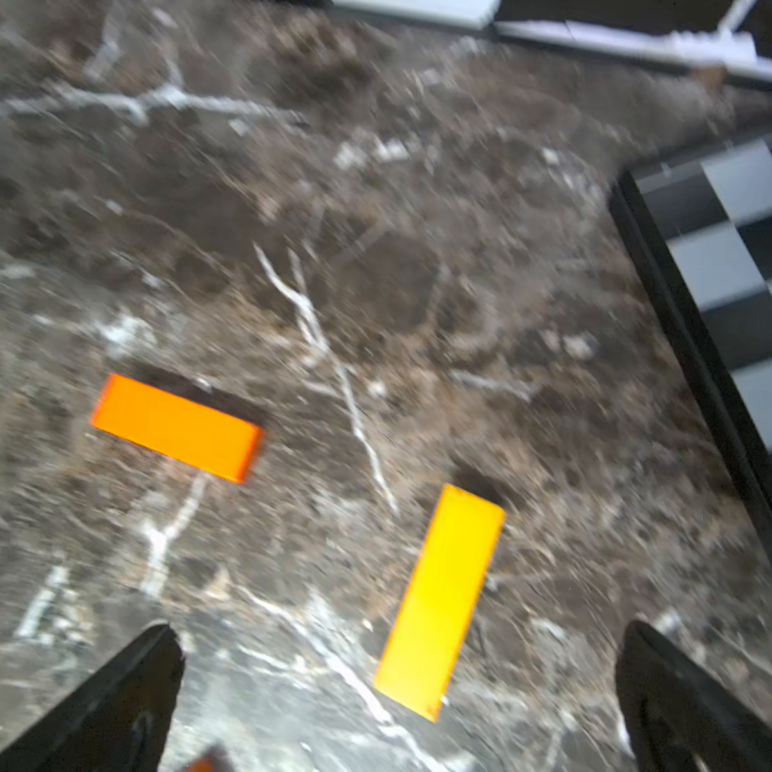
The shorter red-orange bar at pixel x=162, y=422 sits 23.1cm from the camera.
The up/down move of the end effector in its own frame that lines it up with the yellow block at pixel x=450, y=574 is 7.0cm down.
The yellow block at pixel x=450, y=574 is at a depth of 20.0cm.
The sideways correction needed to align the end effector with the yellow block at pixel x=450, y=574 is 2.6cm right.
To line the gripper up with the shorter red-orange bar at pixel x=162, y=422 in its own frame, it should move 12.3cm left and 2.7cm down.
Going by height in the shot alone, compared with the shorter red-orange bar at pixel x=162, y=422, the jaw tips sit lower.
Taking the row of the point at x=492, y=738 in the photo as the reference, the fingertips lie above it.
